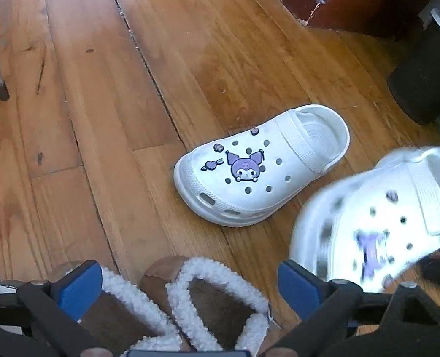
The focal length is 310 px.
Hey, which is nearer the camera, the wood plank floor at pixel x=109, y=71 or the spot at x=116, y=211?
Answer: The spot at x=116, y=211
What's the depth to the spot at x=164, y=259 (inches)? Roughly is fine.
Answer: 13 inches
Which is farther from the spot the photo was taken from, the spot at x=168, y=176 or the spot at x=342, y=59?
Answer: The spot at x=342, y=59
